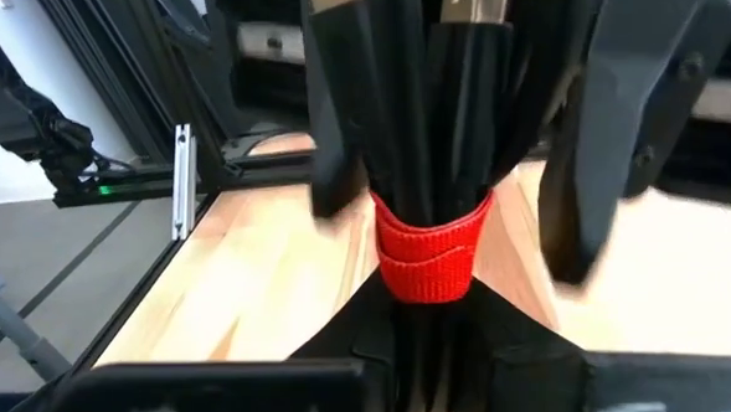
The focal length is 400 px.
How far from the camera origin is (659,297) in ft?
1.009

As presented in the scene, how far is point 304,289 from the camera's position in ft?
1.282

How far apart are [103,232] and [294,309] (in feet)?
7.249

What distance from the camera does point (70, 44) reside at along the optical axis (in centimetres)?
235.9

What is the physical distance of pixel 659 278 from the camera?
321 mm

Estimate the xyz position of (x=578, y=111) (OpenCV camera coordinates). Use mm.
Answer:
(36, -16, 67)

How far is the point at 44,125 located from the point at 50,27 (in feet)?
8.034

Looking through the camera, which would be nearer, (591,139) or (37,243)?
(591,139)

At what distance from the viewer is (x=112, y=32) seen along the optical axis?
226.5 cm

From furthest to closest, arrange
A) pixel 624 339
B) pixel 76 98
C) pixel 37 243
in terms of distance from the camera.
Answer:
pixel 76 98, pixel 37 243, pixel 624 339

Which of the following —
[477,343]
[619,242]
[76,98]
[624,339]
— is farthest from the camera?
[76,98]

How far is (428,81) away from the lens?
6.6cm

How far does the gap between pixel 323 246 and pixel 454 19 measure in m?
0.389

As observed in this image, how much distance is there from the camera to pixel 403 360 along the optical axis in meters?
0.074

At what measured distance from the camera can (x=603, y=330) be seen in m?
0.295

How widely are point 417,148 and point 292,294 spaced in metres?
0.345

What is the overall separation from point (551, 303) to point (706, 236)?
6.48 inches

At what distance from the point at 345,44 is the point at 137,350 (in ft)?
1.302

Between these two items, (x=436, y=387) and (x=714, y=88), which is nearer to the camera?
(x=436, y=387)

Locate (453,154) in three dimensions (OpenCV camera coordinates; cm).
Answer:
(1.5, -0.9, 6.8)

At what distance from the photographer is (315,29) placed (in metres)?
0.067

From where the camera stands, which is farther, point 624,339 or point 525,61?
point 624,339

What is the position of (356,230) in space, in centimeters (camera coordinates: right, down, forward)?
(-0.9, 2.7, 45.3)
